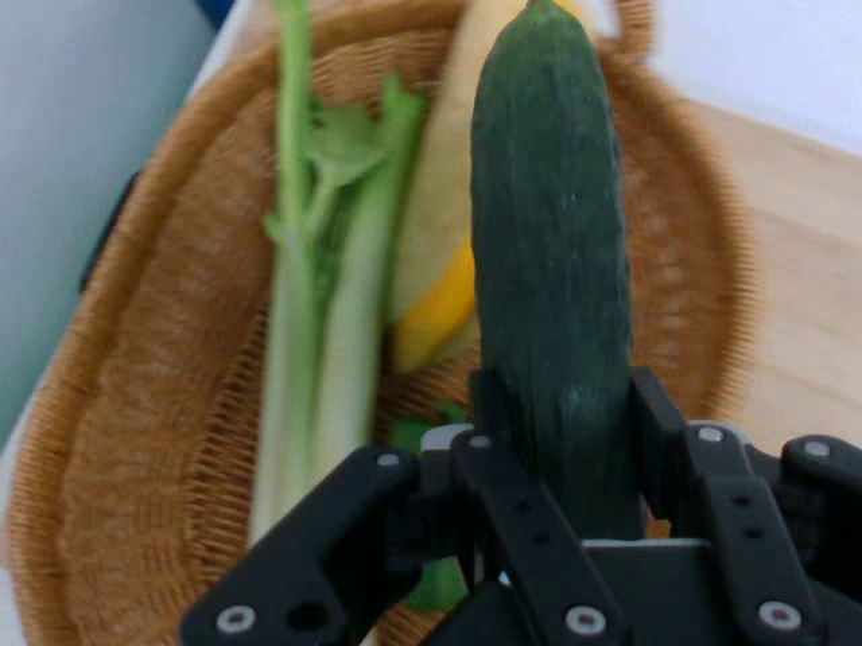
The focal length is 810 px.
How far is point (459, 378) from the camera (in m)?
0.40
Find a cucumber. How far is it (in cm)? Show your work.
Pixel: (550, 268)
Edges: (477, 276), (626, 267)
Size in the image = √((626 − 477)² + (276 − 267)²) = 149 px
True size ≈ 3.1 cm
Depth = focal length × true size / size in the image = 810 × 3.1 / 149 = 16.9 cm
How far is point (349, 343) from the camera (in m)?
0.36
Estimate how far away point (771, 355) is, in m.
0.39
